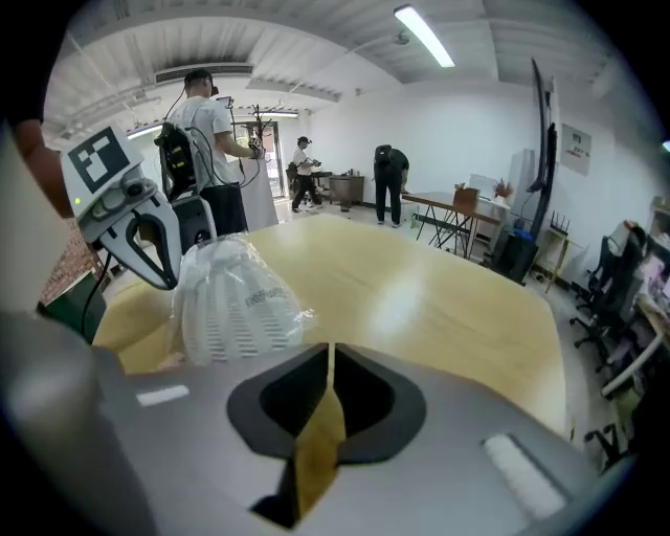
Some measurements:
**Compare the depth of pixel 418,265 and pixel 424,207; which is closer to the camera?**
Pixel 418,265 is closer.

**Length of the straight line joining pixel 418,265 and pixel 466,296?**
My estimate is 0.1 metres.

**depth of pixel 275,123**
Looks like 3.7 metres.

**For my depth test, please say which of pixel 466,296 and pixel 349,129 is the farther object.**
Looks like pixel 349,129.

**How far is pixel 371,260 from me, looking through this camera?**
Roughly 0.3 metres.

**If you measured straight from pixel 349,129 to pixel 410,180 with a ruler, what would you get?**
The distance is about 2.2 metres.

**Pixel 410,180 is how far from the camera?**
2.8 metres, roughly.

